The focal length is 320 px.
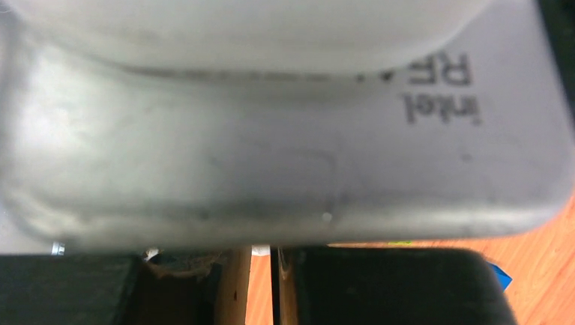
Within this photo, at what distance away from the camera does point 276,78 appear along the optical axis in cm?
4.2

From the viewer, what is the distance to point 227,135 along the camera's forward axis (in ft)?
0.130

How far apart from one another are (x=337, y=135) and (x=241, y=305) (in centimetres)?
8.8

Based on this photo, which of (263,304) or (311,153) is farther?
(263,304)

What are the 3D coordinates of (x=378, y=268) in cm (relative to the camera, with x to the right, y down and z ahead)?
(0.9, 1.1, 3.3)

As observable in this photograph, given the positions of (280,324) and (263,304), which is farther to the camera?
(263,304)

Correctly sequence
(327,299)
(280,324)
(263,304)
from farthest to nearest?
1. (263,304)
2. (280,324)
3. (327,299)

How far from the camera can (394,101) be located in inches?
1.66

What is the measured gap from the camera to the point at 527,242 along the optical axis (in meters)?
0.495

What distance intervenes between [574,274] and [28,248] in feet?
2.623

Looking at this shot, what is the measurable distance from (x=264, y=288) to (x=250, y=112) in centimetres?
46.3

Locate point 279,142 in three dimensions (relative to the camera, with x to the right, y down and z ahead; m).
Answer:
(-0.001, -0.003, 0.040)

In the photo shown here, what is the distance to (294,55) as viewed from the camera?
43 mm

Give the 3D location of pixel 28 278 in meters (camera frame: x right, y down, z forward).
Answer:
(-0.026, 0.012, 0.031)

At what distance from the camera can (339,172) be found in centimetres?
4.0

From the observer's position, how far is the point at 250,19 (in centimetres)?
4.3

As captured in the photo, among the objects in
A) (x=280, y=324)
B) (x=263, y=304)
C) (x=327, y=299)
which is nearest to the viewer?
(x=327, y=299)

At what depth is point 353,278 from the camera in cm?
3.2

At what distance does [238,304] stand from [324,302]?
0.083 metres

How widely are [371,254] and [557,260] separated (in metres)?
0.645

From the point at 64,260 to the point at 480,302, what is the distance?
0.140 ft

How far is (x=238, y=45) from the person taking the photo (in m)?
0.042
